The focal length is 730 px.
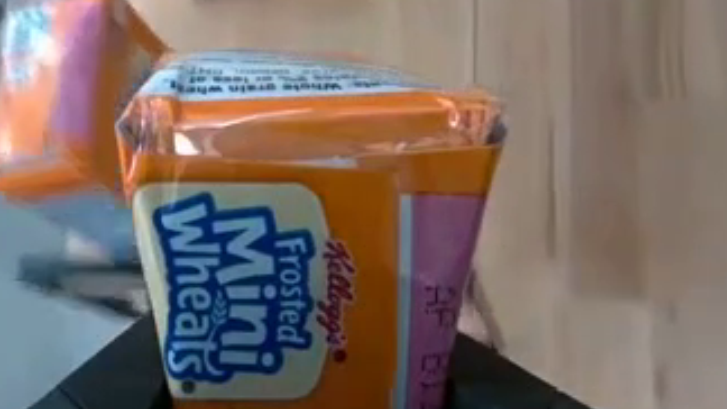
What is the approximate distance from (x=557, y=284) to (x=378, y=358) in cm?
37.4

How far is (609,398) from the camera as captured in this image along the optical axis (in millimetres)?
409

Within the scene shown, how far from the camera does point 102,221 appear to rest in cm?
25.3

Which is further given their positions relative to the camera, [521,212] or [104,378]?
[521,212]

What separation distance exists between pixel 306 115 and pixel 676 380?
38.5cm

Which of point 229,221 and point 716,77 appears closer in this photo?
point 229,221

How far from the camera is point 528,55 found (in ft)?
1.59

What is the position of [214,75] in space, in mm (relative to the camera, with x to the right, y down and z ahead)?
(-17, -15, 81)

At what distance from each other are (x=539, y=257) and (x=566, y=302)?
2.9 centimetres

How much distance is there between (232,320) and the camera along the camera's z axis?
73mm

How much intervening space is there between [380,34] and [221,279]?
284mm

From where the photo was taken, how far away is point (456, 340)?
0.300 ft

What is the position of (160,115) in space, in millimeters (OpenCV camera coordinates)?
(-20, -9, 70)

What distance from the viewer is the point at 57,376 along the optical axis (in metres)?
1.43

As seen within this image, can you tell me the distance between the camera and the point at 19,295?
1.52 m

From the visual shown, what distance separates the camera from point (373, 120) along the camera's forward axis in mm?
72

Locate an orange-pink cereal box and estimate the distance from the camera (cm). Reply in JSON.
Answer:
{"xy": [290, 313], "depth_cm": 7.4}

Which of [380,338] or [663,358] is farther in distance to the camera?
[663,358]
